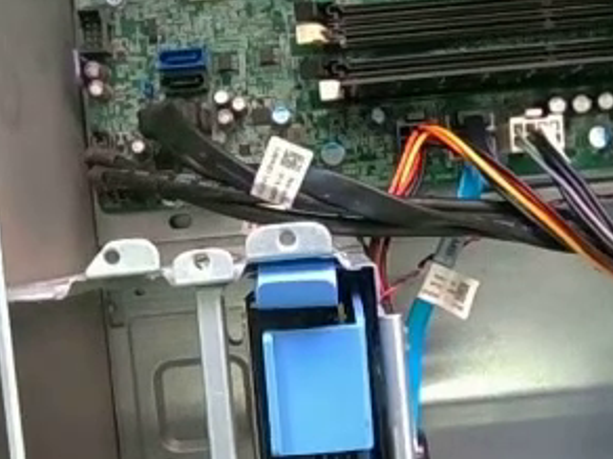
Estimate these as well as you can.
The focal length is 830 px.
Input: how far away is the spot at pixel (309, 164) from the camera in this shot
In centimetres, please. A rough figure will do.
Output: Somewhere near 24 cm.
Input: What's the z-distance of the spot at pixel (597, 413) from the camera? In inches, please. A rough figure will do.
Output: About 13 in.
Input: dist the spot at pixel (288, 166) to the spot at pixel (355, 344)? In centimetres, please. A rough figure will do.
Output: ~8 cm
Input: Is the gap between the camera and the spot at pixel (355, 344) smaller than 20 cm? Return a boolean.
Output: true
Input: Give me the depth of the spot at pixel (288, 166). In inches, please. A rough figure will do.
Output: Looks like 9 in.
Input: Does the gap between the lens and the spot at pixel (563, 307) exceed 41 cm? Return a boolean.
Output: false
